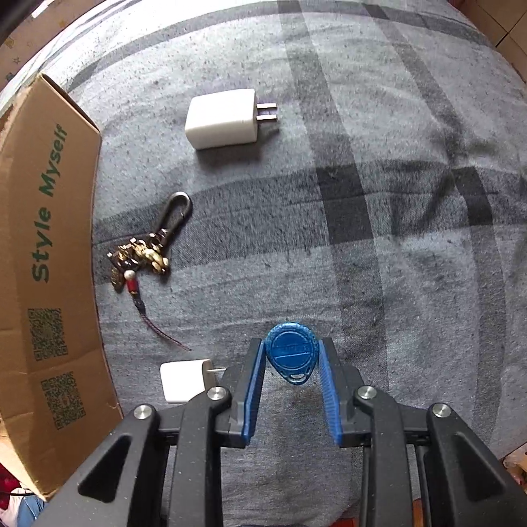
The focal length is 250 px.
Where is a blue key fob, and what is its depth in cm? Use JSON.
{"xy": [290, 343], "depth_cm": 11.6}
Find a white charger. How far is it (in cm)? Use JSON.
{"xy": [223, 118], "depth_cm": 13.9}
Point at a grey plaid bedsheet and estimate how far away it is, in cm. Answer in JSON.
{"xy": [408, 216], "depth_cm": 15.0}
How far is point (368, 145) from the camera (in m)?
0.152
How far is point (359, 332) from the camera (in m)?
0.149
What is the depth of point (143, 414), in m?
0.060
